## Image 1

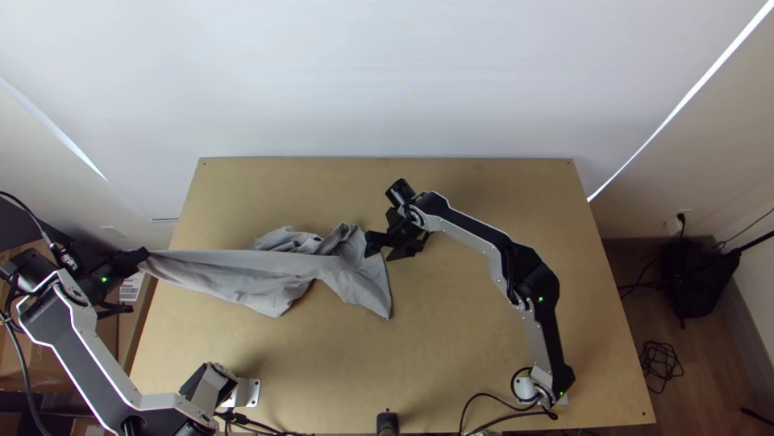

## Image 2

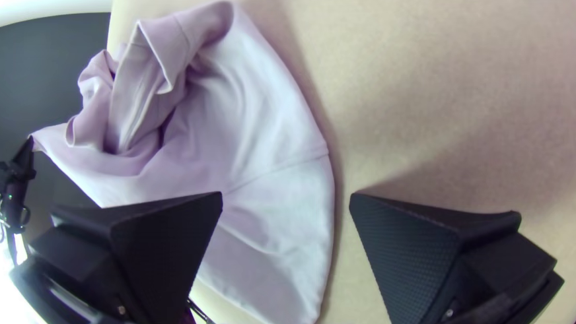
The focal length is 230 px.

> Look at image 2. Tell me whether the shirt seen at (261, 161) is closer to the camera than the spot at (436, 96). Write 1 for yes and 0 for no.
0
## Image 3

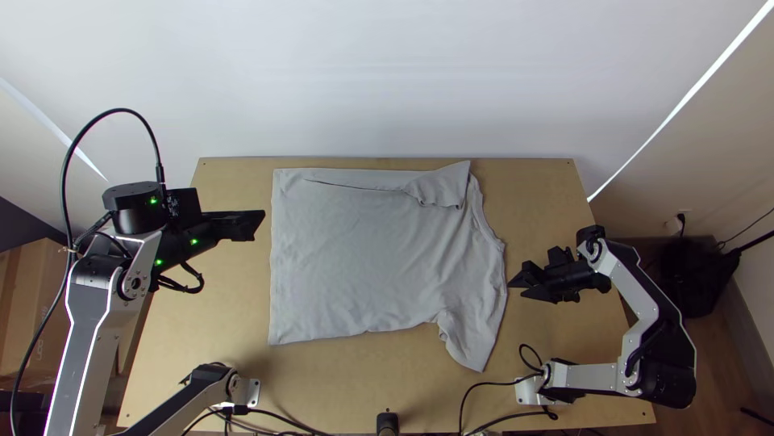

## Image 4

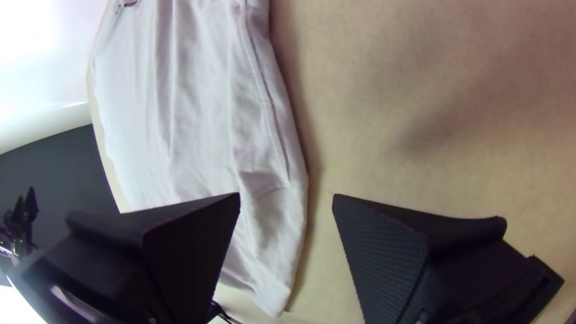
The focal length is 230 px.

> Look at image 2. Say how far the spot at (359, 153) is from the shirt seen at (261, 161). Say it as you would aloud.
Five centimetres
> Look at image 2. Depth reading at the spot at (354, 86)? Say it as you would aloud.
Ten centimetres
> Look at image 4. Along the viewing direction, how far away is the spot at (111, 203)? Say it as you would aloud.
One hundred thirty-two centimetres
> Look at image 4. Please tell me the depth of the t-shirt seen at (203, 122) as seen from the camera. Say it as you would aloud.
Twenty centimetres
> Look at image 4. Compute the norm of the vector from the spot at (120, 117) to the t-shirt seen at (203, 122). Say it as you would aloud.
Thirty centimetres
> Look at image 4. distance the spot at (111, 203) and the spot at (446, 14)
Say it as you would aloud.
One hundred ninety-three centimetres
